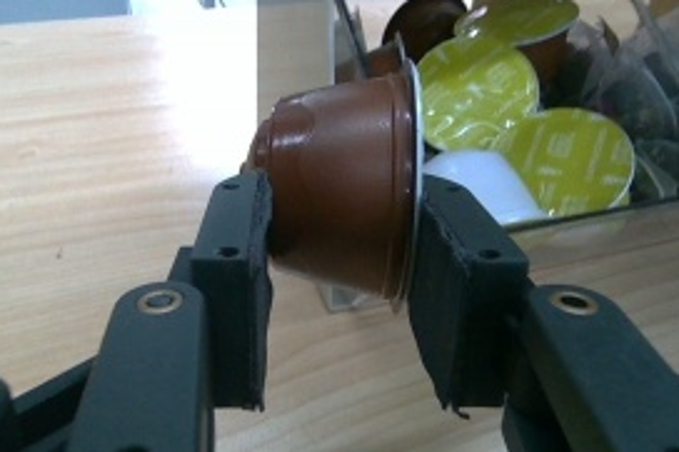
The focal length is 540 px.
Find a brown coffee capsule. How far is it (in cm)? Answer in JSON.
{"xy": [333, 146], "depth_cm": 9.5}
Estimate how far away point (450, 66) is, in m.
0.23
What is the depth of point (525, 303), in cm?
7.3
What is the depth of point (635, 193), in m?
0.22
